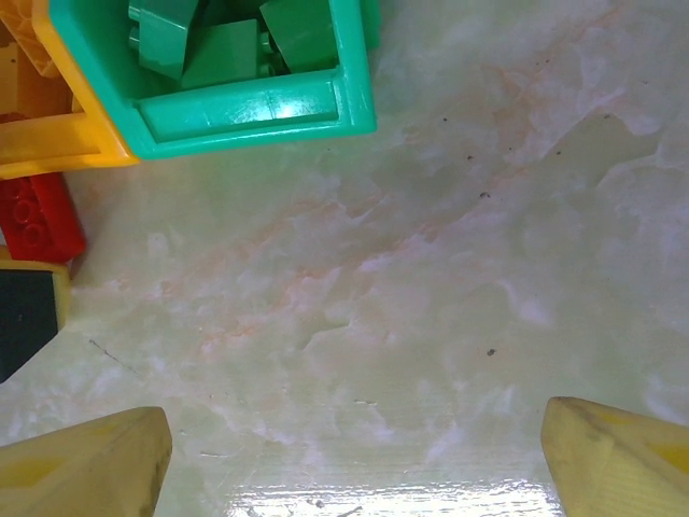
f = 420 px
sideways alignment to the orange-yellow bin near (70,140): Left: 14 centimeters
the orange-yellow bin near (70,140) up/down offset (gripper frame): Up: 4 centimeters
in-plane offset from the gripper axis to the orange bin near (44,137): Left: 15 centimeters and up: 4 centimeters
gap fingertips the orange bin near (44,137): 21 centimeters
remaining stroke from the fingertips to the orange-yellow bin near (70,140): 14 centimeters
